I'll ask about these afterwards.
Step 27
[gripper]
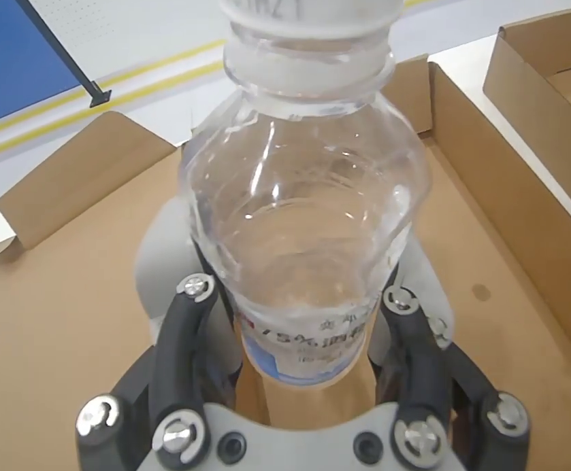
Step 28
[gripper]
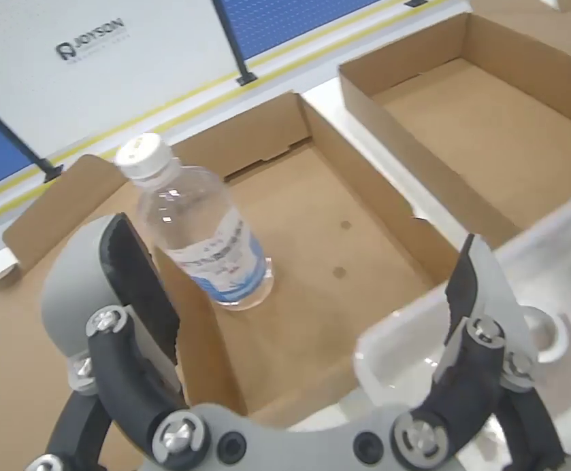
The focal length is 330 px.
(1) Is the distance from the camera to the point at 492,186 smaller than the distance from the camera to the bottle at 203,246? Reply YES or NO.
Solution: NO.
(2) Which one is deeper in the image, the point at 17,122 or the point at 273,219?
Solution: The point at 17,122 is deeper.
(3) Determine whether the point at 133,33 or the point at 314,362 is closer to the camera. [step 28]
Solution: That's the point at 314,362.
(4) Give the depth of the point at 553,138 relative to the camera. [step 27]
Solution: 228 mm.
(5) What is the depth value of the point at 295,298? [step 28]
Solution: 318 mm, roughly.
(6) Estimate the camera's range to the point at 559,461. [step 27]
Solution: 166 mm, roughly.
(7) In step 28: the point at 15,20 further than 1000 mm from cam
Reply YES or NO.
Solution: YES.
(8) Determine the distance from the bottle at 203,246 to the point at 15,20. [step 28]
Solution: My estimate is 2246 mm.
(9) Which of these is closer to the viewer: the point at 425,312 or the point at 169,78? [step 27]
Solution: The point at 425,312, by the look of it.
